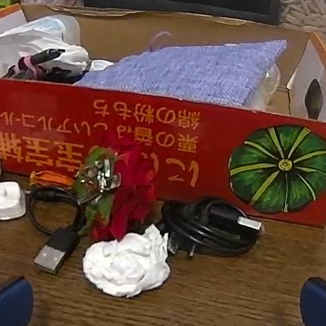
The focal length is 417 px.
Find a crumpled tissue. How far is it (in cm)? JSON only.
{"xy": [126, 265], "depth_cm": 19.0}
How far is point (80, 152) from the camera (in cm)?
24.7
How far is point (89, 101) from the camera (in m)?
0.224
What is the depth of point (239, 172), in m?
0.232
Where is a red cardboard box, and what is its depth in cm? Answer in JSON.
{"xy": [56, 125], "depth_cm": 23.7}
